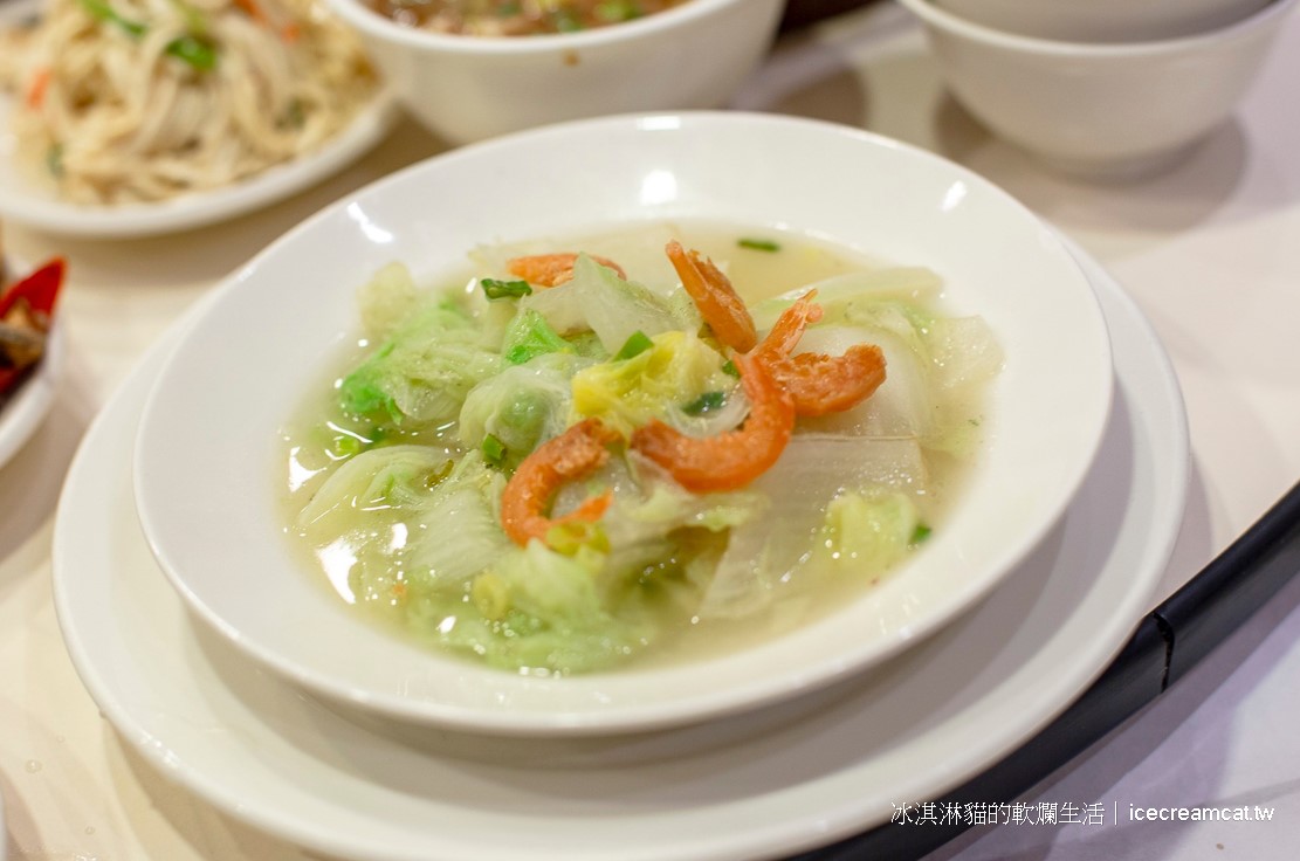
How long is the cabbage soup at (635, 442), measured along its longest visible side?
16.4 cm

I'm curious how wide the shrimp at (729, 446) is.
3.1 cm

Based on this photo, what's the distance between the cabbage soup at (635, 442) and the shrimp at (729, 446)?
2.1 cm

